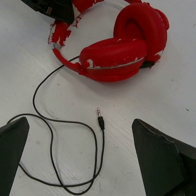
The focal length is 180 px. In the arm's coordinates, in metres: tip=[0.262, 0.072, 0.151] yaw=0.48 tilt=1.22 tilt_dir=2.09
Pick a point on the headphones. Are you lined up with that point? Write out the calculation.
Headphones: pixel (125, 44)
Spot straight below the gripper: (93, 143)
Error right in the picture ≈ 0.047 m
Error up in the picture ≈ 0.112 m
Picture right, in the arm's axes = (cos(yaw), sin(yaw)) = (cos(0.48), sin(0.48)) = (0.887, 0.462)
Picture up, in the arm's axes = (-sin(yaw), cos(yaw)) = (-0.462, 0.887)
Move = error right × picture right + error up × picture up = 0.047 × (0.887, 0.462) + 0.112 × (-0.462, 0.887) = (-0.010, 0.121) m
New position = tip + move = (0.262, 0.072) + (-0.010, 0.121) = (0.252, 0.193) m
Distance to move = √((-0.010)² + 0.121²) = 0.121 m
Lined up (within 0.02 m)? 0.121 ≥ 0.02, so no
